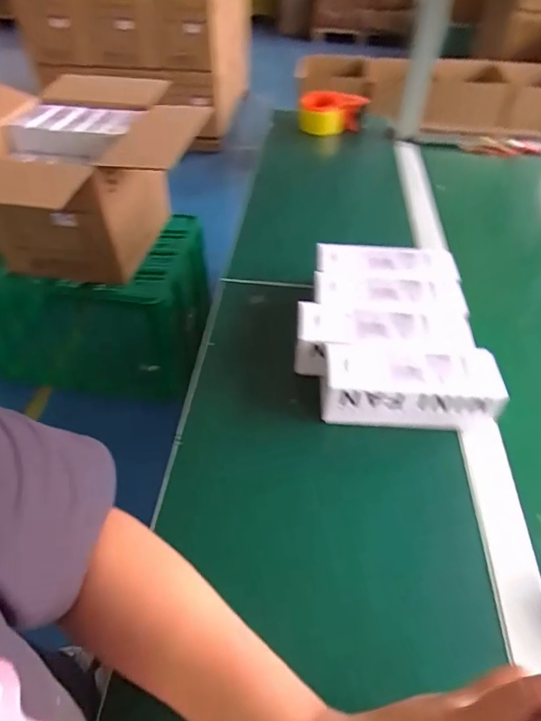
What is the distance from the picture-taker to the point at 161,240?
1393 mm

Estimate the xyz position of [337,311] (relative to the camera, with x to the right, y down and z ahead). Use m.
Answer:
(0.077, -0.057, 0.536)

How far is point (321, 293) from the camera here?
1.800ft

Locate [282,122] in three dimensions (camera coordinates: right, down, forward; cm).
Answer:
(2.6, -52.5, 101.7)

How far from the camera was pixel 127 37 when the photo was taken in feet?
7.741

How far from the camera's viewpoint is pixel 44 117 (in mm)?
1200

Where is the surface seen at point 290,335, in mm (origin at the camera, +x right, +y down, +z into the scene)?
(25, -32, 586)

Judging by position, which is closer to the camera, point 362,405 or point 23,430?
point 23,430

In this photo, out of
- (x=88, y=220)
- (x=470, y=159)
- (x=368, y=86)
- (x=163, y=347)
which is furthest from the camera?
(x=368, y=86)

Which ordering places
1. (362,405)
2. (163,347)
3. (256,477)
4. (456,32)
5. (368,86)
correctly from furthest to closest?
(456,32) > (368,86) > (163,347) > (256,477) > (362,405)

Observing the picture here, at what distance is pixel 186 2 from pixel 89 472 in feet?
7.231

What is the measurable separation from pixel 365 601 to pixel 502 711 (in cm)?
31.7

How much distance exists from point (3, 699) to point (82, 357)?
1.473 m

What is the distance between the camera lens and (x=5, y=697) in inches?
6.88

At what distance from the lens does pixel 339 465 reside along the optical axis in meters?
0.528

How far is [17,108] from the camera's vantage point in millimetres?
1141

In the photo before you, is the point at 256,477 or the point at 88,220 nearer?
the point at 256,477

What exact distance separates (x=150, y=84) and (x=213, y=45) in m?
1.077

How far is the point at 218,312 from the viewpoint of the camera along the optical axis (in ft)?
2.025

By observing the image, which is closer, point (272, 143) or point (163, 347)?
point (272, 143)

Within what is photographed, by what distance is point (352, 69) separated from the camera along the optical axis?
1880 millimetres

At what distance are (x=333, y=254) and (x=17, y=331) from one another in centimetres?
125.3

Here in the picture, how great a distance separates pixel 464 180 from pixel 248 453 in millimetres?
782
